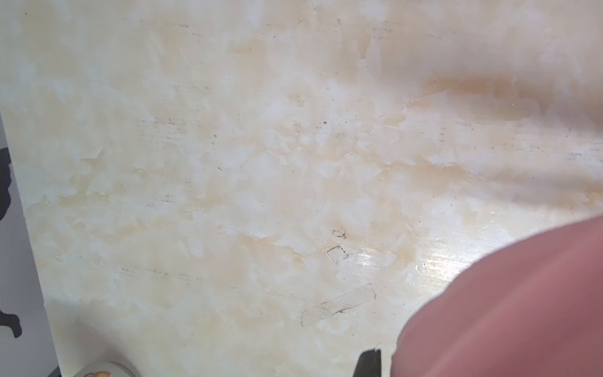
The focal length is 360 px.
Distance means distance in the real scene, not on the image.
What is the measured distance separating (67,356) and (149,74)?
291mm

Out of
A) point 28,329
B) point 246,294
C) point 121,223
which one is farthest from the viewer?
point 28,329

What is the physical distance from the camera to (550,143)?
179 millimetres

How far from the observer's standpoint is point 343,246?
257mm

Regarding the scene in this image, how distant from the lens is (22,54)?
1.060ft

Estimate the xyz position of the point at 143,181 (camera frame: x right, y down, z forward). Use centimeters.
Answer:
(-11.6, -0.6, 31.4)

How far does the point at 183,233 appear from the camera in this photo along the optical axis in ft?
1.030

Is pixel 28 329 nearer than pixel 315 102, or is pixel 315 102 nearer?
pixel 315 102

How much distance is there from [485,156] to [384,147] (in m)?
0.064

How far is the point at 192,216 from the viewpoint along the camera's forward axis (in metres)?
0.305

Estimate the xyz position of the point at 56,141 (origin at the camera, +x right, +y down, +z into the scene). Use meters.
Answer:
(-0.185, -0.036, 0.337)

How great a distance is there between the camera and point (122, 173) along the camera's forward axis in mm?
320

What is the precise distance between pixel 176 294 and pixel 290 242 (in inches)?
4.76

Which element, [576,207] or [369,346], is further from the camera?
[369,346]

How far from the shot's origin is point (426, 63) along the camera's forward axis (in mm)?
197

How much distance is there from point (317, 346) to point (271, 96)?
18.4 centimetres

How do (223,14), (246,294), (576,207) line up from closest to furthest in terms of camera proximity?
(576,207) < (223,14) < (246,294)

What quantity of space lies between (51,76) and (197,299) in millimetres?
194

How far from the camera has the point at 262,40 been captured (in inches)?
9.34

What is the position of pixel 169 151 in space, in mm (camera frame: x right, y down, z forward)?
(-92, -27, 295)

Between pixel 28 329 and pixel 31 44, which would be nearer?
pixel 31 44

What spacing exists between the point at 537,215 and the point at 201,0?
25.0 centimetres

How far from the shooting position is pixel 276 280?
0.956 feet
